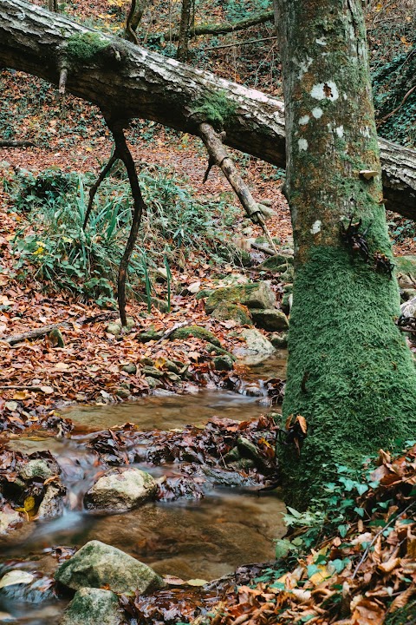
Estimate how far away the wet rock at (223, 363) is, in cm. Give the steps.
Edge pixels: (213, 362), (234, 362)
Real size ≈ 24.4 cm
Size in the image = 234 - 213 = 21 px
Focal length ≈ 550 px
Distance = focal length * real size / size in the image = 550 * 24.4 / 21 = 639.0 cm
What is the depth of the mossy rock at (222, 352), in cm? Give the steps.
Edge pixels: (206, 346), (234, 357)
Real size ≈ 38.0 cm
Size in the image = sqrt((234 - 206)^2 + (357 - 346)^2) = 30 px
Distance = focal length * real size / size in the image = 550 * 38.0 / 30 = 696.7 cm
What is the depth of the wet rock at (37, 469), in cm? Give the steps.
Edge pixels: (18, 469), (57, 469)
Real size ≈ 27.7 cm
Size in the image = 57 - 18 = 39 px
Distance = focal length * real size / size in the image = 550 * 27.7 / 39 = 390.6 cm
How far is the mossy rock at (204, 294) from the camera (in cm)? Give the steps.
Edge pixels: (195, 296), (213, 291)
Real size ≈ 28.6 cm
Size in the image = sqrt((213 - 195)^2 + (296 - 291)^2) = 19 px
Distance = focal length * real size / size in the image = 550 * 28.6 / 19 = 827.9 cm
